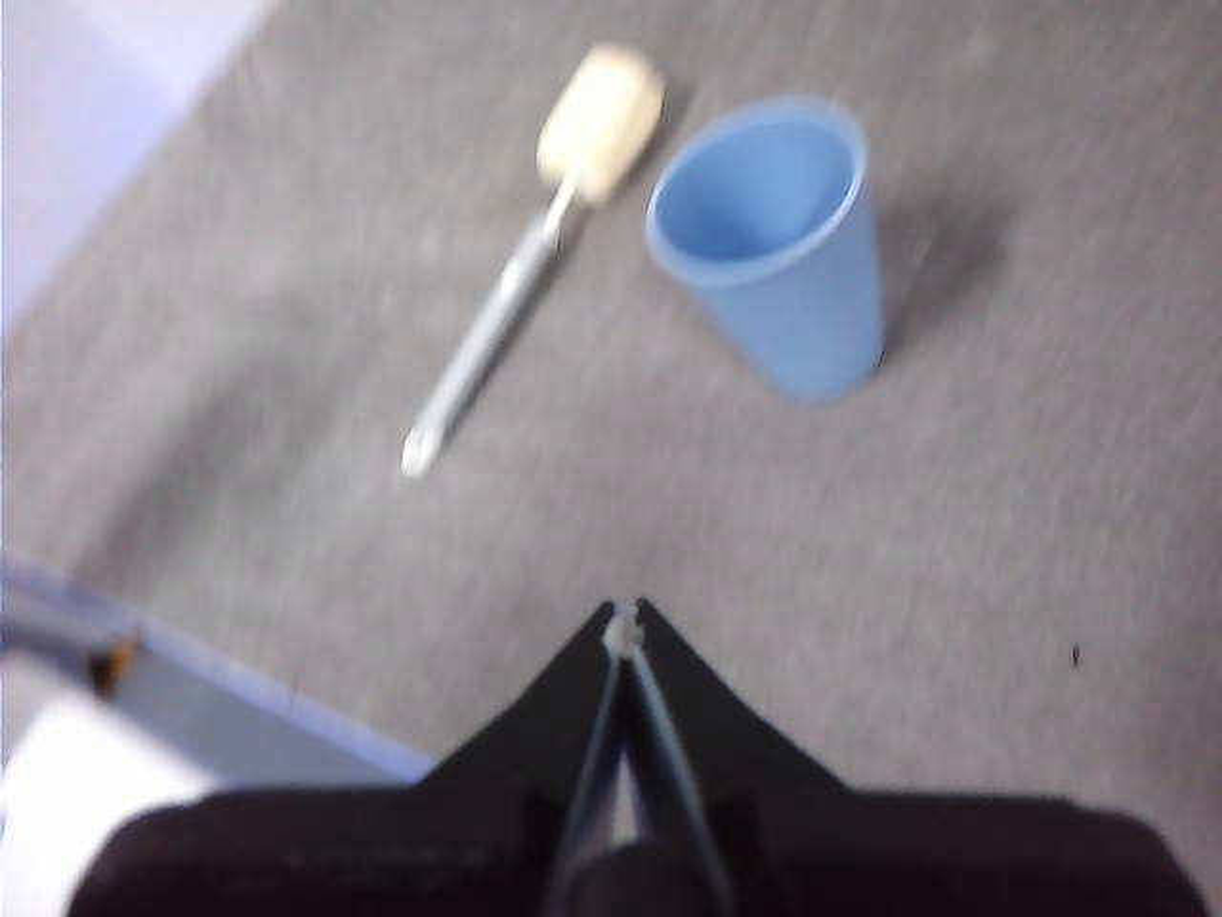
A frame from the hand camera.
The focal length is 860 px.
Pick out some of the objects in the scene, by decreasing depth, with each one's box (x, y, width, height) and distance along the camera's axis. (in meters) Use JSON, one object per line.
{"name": "sponge bottle brush", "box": [401, 44, 263, 434], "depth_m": 0.504}
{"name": "blue plastic cup", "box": [645, 99, 239, 300], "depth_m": 0.367}

